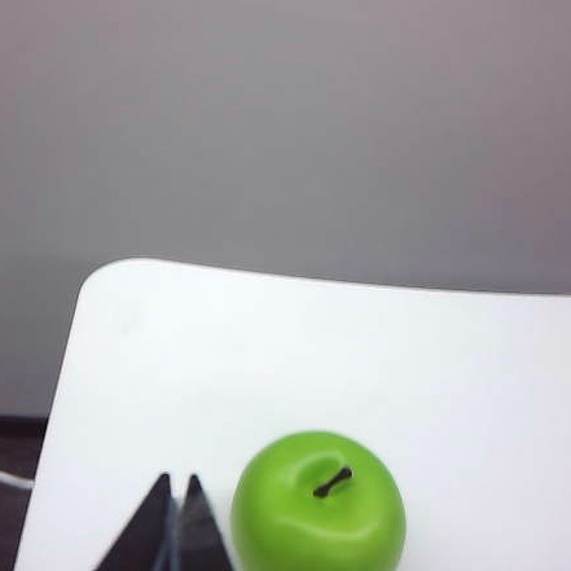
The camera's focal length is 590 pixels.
1. How far apart sideways are the gripper tips and the apple at (316,505), and in what direction? In centimetres, please. Roughly is fine.
right: 4
2. How far into the scene is the apple at (316,505), counting from the camera? In centimetres, please. Roughly is fine.
26
3. In the wrist cam, what up/down offset separates the end effector's pointing axis from the apple at (316,505)? In centimetres, please. Roughly is fine.
down: 14
